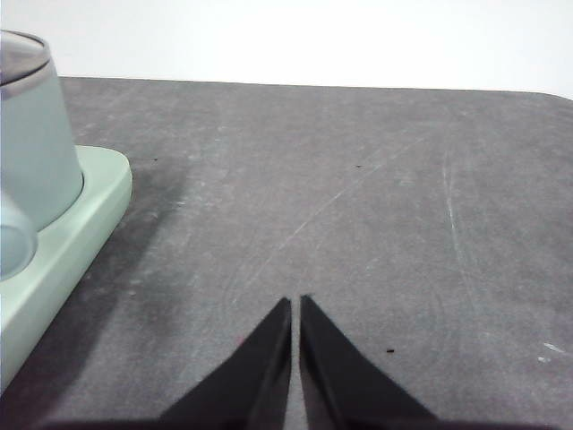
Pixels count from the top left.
Which has the lower depth value, the surface at (182, 378) or the surface at (158, 79)? -> The surface at (182, 378)
How far away from the viewer does the surface at (72, 75) sit? Answer in cm. -> 70.4 cm
How far away does the surface at (520, 364) sit from the point where this was shot? Answer in cm. -> 24.7 cm
How far off is the surface at (251, 165) from whoever took this picture? Answer in cm. -> 45.0 cm
how far apart the surface at (251, 165) and the surface at (158, 79)
Answer in cm. -> 36.4 cm
Tell me if the surface at (560, 327) is farther away than the surface at (404, 42). -> No
